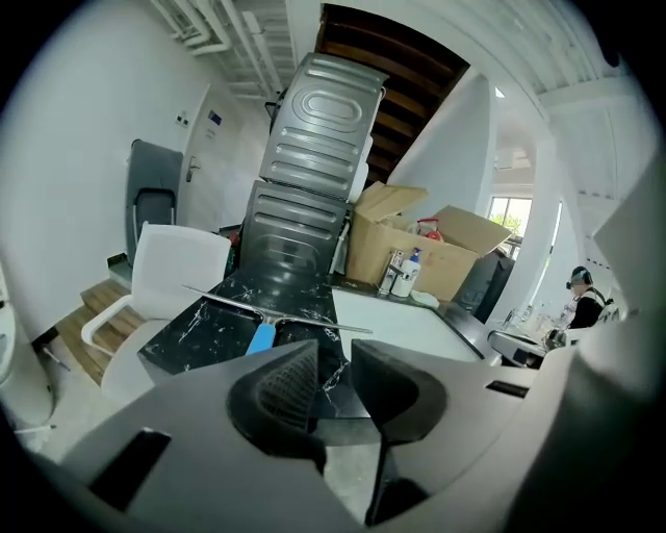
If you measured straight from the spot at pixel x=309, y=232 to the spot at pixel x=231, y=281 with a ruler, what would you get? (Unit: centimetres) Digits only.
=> 52.4
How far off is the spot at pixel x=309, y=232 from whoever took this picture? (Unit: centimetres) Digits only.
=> 81.4
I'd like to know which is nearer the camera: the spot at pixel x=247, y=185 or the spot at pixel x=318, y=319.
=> spot at pixel x=318, y=319
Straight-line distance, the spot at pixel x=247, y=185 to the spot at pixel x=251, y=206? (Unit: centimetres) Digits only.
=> 265.5
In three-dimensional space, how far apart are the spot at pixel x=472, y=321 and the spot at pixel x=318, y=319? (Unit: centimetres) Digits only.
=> 72.5
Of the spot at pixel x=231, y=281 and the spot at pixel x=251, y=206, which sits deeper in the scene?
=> spot at pixel x=251, y=206
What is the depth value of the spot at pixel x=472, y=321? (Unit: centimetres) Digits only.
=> 55.9
